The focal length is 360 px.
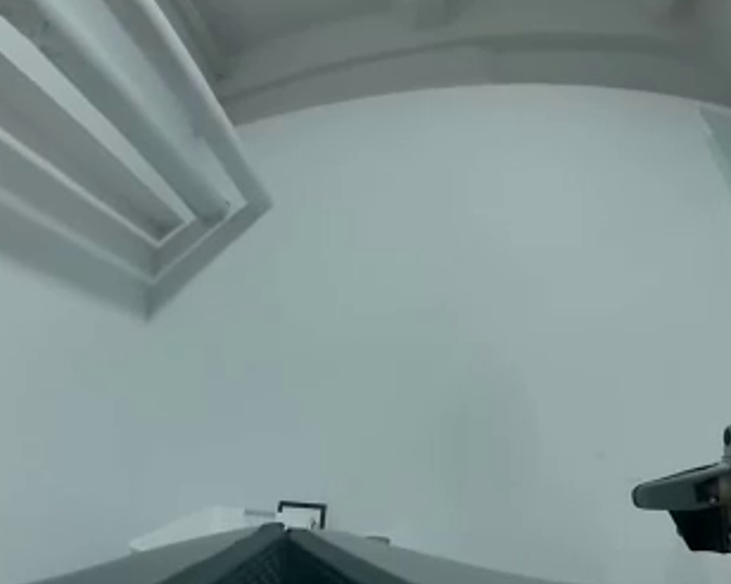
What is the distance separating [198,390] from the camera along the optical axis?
3.839ft

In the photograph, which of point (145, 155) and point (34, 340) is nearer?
point (34, 340)

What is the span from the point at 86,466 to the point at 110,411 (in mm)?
219

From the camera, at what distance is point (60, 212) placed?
0.911 meters

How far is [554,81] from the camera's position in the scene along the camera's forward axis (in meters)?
1.698

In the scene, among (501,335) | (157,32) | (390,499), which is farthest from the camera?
(501,335)

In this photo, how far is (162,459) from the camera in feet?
3.530

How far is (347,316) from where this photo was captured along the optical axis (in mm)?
1224

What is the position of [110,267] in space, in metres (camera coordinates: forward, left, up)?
(1.126, 0.933, 0.125)

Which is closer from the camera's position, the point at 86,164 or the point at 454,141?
the point at 86,164

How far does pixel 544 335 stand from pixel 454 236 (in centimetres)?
44.8

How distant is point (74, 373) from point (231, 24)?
210.2cm

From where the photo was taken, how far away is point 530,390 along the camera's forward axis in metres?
1.076

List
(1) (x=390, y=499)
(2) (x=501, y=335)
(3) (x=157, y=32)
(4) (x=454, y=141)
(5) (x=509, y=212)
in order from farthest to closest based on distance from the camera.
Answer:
1. (4) (x=454, y=141)
2. (5) (x=509, y=212)
3. (2) (x=501, y=335)
4. (1) (x=390, y=499)
5. (3) (x=157, y=32)

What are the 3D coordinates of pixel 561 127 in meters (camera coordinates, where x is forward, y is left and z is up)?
(1.442, -0.828, 0.695)

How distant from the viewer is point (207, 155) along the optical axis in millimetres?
1565

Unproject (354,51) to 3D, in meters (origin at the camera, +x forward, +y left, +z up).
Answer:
(1.870, 0.008, 1.335)

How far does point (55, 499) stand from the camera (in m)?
0.689

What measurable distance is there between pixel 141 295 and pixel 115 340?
253 mm

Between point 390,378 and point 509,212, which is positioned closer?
point 390,378

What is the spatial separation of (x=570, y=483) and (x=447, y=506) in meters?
0.386

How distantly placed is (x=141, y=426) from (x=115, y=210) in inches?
34.08

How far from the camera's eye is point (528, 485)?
0.968m
